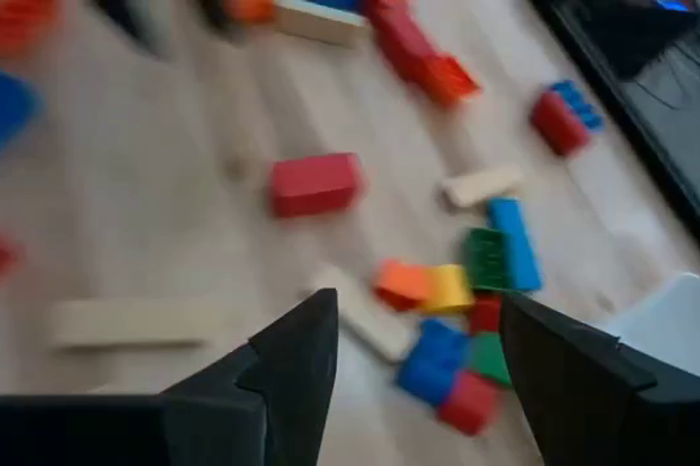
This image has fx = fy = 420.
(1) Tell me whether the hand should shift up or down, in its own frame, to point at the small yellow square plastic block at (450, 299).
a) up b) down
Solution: b) down
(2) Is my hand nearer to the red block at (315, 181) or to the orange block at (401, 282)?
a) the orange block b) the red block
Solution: a) the orange block
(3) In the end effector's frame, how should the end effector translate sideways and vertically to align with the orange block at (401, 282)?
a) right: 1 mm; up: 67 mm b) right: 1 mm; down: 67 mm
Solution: b) right: 1 mm; down: 67 mm
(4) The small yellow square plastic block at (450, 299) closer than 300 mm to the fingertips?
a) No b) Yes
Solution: b) Yes
